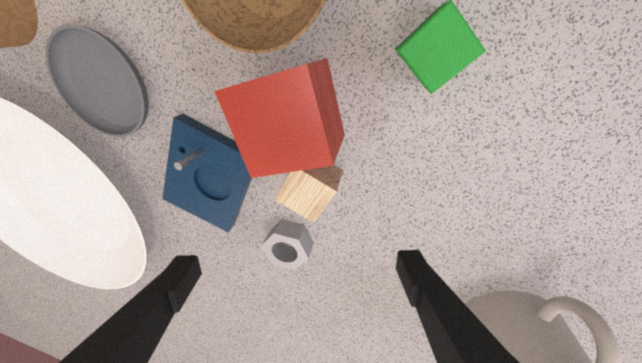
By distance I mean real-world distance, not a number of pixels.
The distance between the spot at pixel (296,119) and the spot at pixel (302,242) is 0.122 metres.
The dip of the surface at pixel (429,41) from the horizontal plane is 0°.
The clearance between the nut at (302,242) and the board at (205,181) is 0.034 metres.
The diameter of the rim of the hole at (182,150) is 0.006 metres.
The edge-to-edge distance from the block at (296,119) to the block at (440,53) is 0.040 metres.
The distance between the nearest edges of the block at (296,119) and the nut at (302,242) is 0.071 metres.
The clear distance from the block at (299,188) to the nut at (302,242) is 0.035 metres.
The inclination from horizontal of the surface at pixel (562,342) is 90°.
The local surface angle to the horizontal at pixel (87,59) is 0°.
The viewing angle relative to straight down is 31°.
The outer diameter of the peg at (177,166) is 0.006 metres.
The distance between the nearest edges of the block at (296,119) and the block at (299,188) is 0.004 metres.
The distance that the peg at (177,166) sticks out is 0.028 metres.
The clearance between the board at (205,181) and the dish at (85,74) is 0.023 metres.
